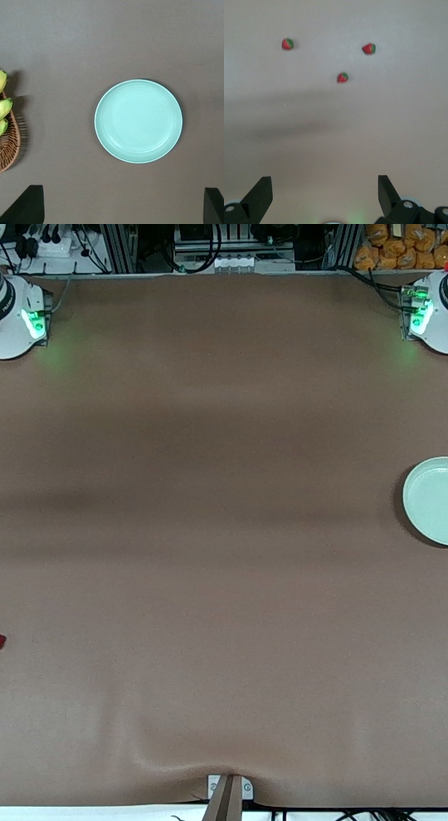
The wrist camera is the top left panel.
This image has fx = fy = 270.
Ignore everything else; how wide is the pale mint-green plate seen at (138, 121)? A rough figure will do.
approx. 202 mm

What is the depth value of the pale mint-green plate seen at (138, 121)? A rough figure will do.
approx. 637 mm

